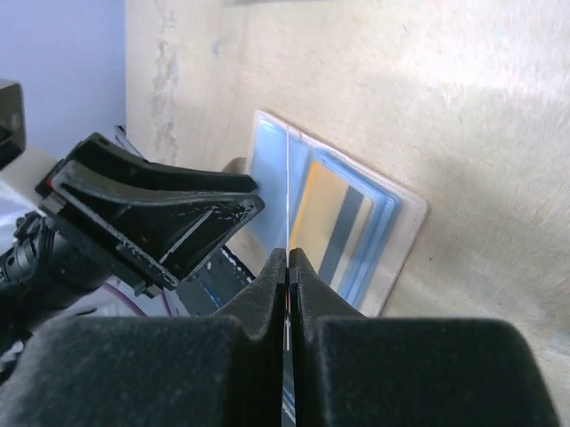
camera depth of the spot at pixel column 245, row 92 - 29.3 centimeters
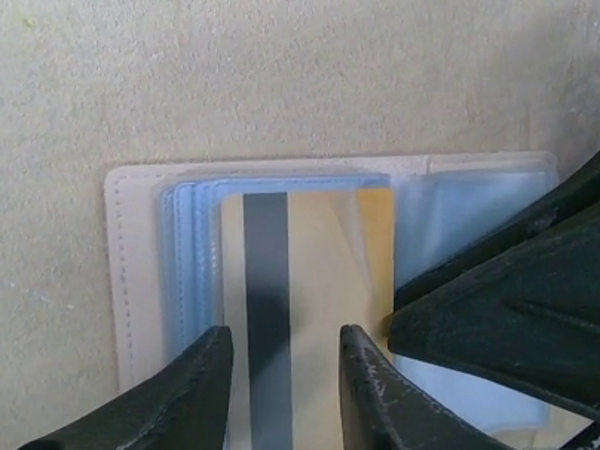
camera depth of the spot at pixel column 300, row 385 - 17.0 centimeters
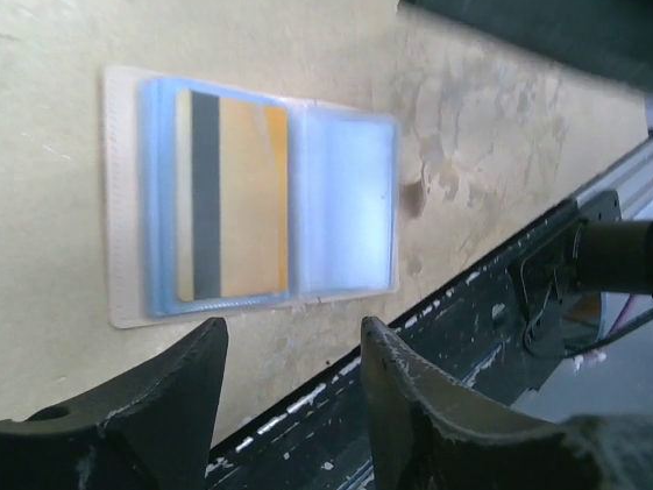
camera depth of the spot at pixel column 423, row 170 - 29.5 centimeters
